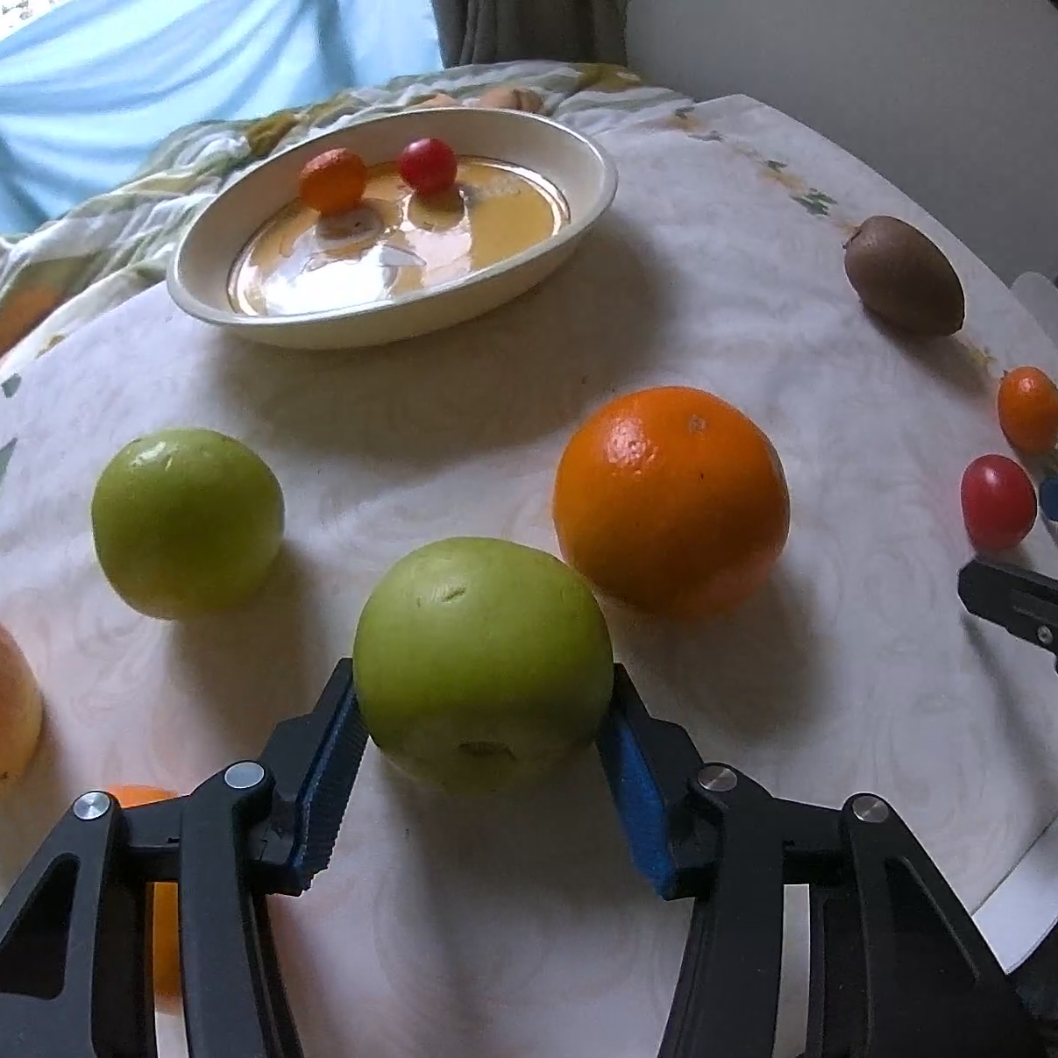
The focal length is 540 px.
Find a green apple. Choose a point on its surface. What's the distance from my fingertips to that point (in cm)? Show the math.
Where the fingertips would meet: at (482, 677), depth ≈ 13.1 cm
Green apple: at (484, 650), depth ≈ 8.7 cm
Ahead = object depth - fingertip depth = 8.7 - 13.1 = -4.4 cm
Right of the fingertips ≈ 0.0 cm
Down from the fingertips ≈ -1.6 cm
Straight-line distance = √(ahead² + right² + down²) = √((-4.4)² + 0.0² + (-1.6)²) = 4.7 cm
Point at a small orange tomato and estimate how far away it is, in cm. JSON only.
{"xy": [333, 183], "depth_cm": 21.3}
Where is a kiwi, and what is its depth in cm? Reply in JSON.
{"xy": [903, 279], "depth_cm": 15.2}
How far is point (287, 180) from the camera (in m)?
0.236
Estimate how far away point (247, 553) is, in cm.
12.6
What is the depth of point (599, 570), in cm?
11.2
